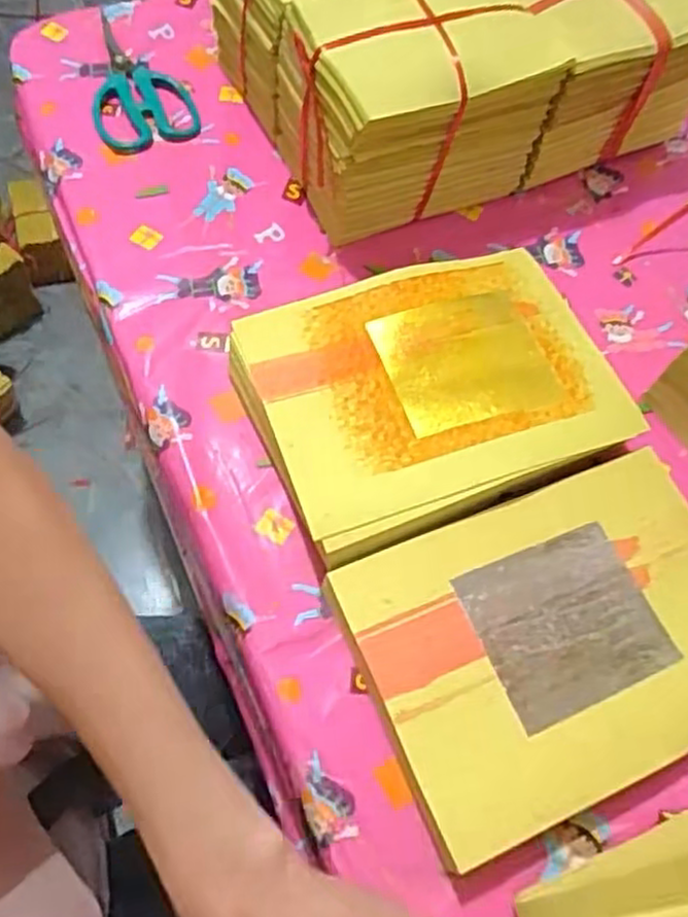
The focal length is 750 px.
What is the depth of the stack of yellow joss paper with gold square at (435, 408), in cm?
49.8
